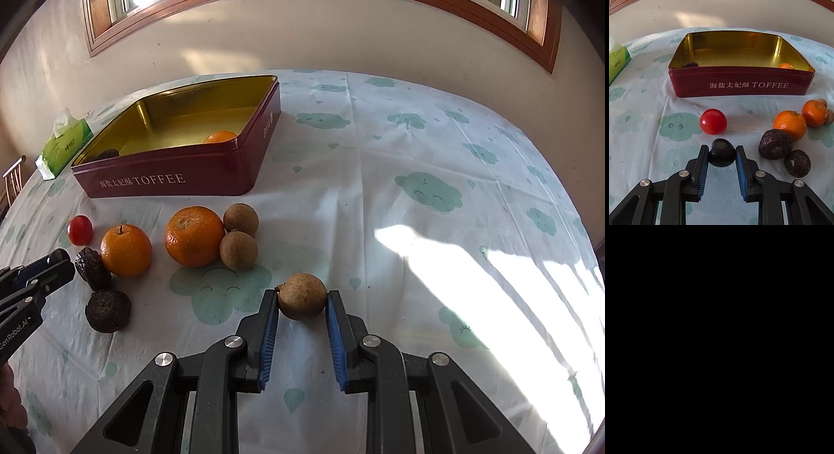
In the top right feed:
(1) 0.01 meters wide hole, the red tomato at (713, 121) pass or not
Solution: Nope
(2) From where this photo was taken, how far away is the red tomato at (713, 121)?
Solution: 14.1 centimeters
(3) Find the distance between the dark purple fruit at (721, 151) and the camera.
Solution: 11.0 centimeters
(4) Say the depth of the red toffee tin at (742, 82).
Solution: 17.8 centimeters
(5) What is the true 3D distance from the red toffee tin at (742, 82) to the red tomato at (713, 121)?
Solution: 7.5 centimeters
